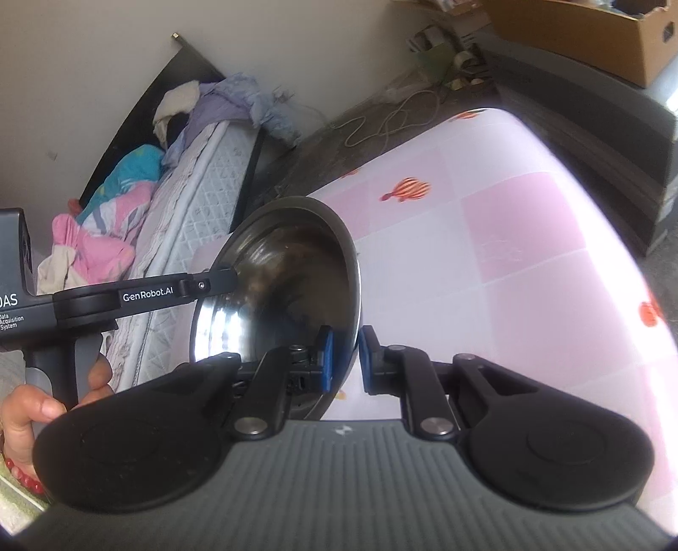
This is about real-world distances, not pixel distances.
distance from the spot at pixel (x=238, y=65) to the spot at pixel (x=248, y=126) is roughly 0.38m
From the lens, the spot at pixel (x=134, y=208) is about 1.10m away.
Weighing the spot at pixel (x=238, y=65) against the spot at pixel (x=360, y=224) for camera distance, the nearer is the spot at pixel (x=360, y=224).
